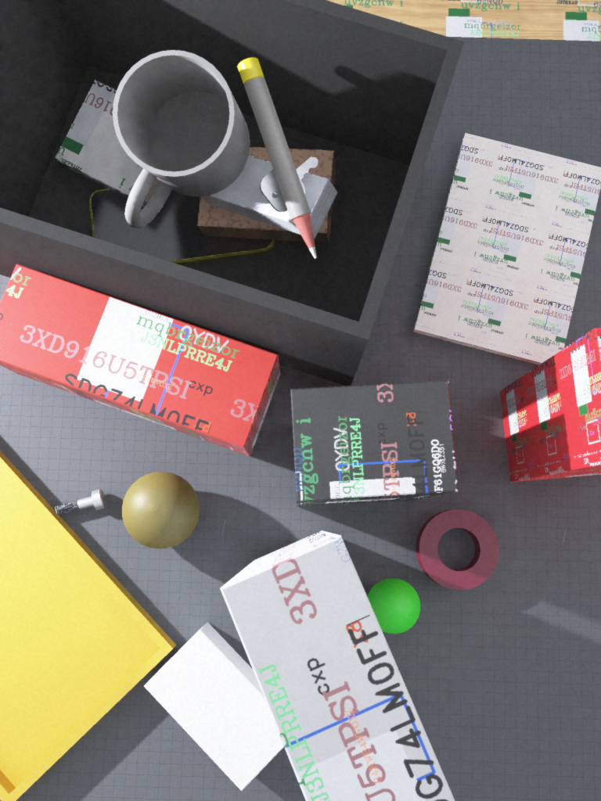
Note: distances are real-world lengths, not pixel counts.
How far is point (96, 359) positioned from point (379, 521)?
246 mm

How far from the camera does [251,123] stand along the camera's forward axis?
68.2 centimetres

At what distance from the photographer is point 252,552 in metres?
0.633

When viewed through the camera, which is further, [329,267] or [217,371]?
[329,267]

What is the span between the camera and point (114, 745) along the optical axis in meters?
0.612

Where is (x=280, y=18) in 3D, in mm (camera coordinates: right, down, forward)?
(-13, -249, 536)

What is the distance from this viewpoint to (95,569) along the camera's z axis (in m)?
0.614

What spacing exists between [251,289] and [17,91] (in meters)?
0.252

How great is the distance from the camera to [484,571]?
2.011 ft

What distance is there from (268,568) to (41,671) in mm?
347

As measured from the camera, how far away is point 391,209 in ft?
2.203

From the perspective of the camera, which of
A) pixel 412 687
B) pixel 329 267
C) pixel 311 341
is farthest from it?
pixel 329 267

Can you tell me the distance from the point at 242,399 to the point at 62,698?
10.43 inches

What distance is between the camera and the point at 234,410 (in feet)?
1.883

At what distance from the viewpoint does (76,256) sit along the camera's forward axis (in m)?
0.517

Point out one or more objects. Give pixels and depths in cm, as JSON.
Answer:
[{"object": "mug", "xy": [178, 130], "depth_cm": 59.3}, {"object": "box", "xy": [372, 443], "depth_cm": 48.1}]

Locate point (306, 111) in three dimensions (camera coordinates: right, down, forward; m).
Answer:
(0.005, -0.227, 0.645)

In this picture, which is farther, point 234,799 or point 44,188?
point 44,188
